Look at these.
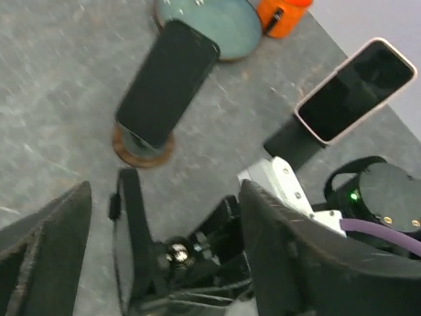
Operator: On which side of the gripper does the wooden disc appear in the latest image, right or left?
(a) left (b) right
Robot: (a) left
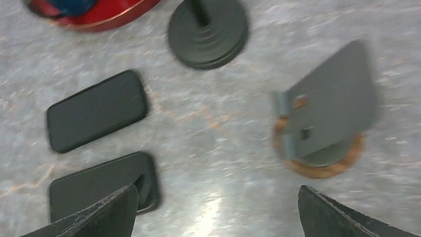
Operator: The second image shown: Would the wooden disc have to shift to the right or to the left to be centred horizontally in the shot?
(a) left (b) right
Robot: (a) left
